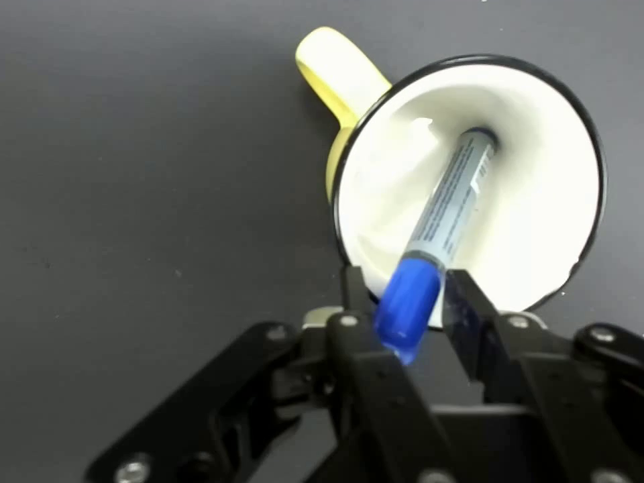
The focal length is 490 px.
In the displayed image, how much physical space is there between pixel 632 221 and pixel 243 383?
0.829 feet

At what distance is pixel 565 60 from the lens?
0.802ft

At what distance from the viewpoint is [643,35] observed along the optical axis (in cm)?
24.4

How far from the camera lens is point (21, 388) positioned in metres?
0.269

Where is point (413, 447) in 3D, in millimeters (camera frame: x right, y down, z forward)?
(14, 32, 76)

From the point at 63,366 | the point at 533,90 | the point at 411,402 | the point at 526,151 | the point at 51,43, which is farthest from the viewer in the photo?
the point at 63,366

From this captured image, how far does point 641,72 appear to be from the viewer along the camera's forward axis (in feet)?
0.815

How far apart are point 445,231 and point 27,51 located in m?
0.205

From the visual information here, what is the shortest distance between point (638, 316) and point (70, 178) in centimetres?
31.7

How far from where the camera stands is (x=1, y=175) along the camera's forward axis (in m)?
0.240

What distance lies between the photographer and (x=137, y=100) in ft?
0.774

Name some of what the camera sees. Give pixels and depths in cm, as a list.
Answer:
- blue cap (409, 298): 16.1 cm
- marker (451, 195): 18.8 cm

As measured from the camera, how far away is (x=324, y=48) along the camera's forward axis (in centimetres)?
17.3

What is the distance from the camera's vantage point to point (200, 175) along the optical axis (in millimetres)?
247

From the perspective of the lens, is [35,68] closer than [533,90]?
No

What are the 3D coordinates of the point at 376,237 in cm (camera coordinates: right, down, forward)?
(2.1, -0.1, 19.3)

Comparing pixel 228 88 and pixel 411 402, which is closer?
pixel 411 402

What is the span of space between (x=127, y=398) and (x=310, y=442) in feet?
0.356
